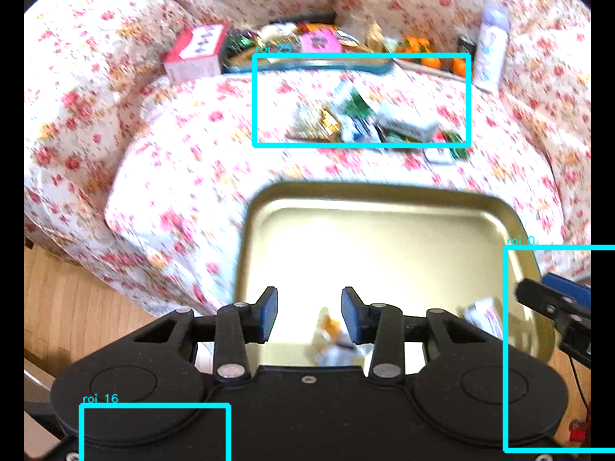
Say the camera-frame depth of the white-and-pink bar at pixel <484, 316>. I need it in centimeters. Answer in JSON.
{"value_cm": 20.3}
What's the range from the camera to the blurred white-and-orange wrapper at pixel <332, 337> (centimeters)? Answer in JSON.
{"value_cm": 20.6}
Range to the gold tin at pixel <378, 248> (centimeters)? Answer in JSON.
{"value_cm": 25.3}
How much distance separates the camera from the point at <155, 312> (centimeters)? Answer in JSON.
{"value_cm": 53.5}
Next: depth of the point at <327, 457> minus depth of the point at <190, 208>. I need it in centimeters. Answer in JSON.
{"value_cm": -23.4}
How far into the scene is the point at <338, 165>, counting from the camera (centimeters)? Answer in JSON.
{"value_cm": 30.4}
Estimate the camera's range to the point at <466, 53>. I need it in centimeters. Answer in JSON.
{"value_cm": 40.9}
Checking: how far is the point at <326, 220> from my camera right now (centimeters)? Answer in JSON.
{"value_cm": 26.4}
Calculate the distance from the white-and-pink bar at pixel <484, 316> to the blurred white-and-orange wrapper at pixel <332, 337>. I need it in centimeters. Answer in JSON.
{"value_cm": 14.8}
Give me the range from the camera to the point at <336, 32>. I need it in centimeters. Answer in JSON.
{"value_cm": 38.7}
